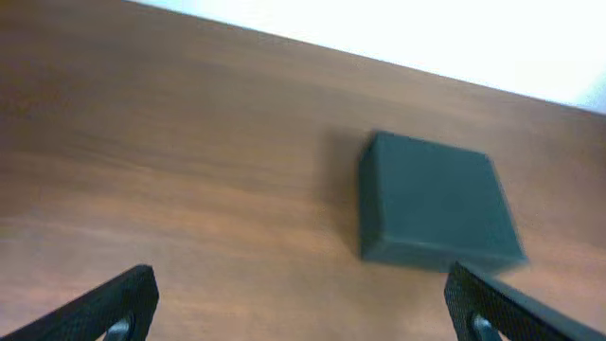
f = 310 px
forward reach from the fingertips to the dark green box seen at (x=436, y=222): 258 millimeters.
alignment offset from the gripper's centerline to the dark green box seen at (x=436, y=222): 173 millimeters to the right; 163 millimeters down.
